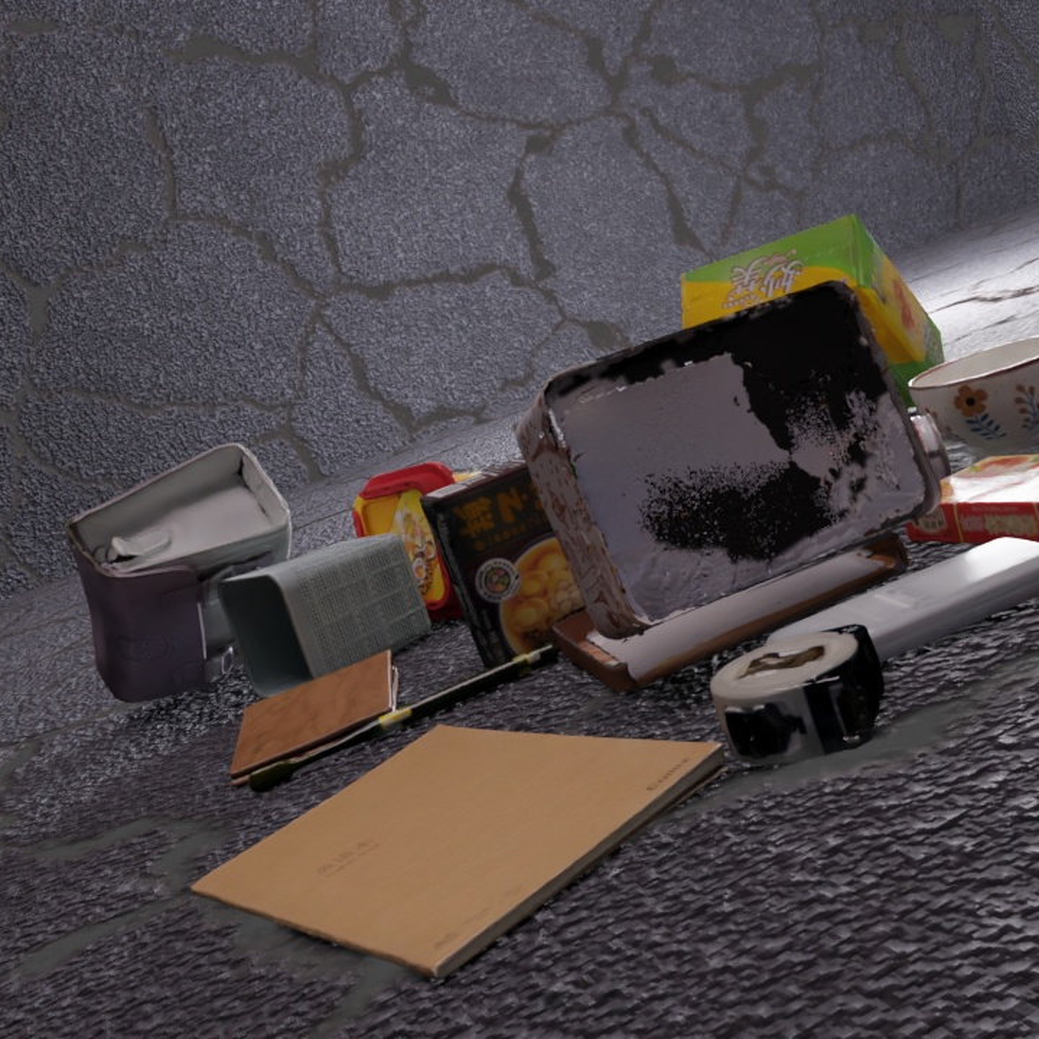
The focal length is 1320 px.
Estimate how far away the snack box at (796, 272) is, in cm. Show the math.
Edge pixels: (682, 275), (944, 358)
Actual span parallel to the image plane ≈ 23.1 cm
Span in pixels = sqrt((944 - 682)^2 + (358 - 275)^2) = 275 px
Distance = focal length * actual span / span in pixels = 1320 * 23.1 / 275 = 110.9 cm
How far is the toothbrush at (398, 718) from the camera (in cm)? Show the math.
Edge pixels: (248, 786), (558, 650)
Actual span parallel to the image plane ≈ 19.1 cm
Span in pixels = sqrt((558 - 248)^2 + (786 - 650)^2) = 339 px
Distance = focal length * actual span / span in pixels = 1320 * 19.1 / 339 = 74.4 cm
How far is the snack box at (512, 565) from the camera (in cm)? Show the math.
Edge pixels: (468, 478), (539, 647)
Actual span parallel to the image plane ≈ 11.1 cm
Span in pixels = sqrt((539 - 468)^2 + (647 - 478)^2) = 183 px
Distance = focal length * actual span / span in pixels = 1320 * 11.1 / 183 = 80.1 cm
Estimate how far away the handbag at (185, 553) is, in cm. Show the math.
Edge pixels: (90, 627), (291, 525)
Actual span parallel to the image plane ≈ 17.0 cm
Span in pixels = sqrt((291 - 90)^2 + (627 - 525)^2) = 225 px
Distance = focal length * actual span / span in pixels = 1320 * 17.0 / 225 = 99.7 cm
